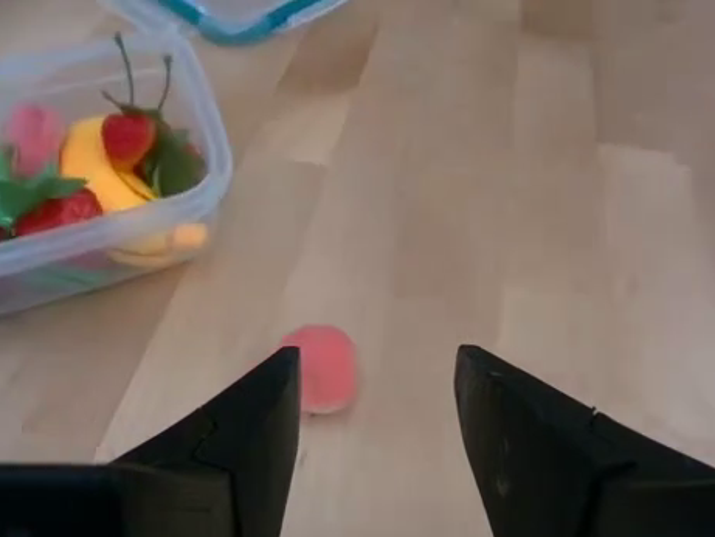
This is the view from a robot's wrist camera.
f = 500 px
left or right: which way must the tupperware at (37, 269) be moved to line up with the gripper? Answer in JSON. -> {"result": "right"}
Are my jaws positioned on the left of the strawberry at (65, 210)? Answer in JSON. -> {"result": false}
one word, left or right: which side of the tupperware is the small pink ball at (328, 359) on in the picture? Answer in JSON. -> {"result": "right"}
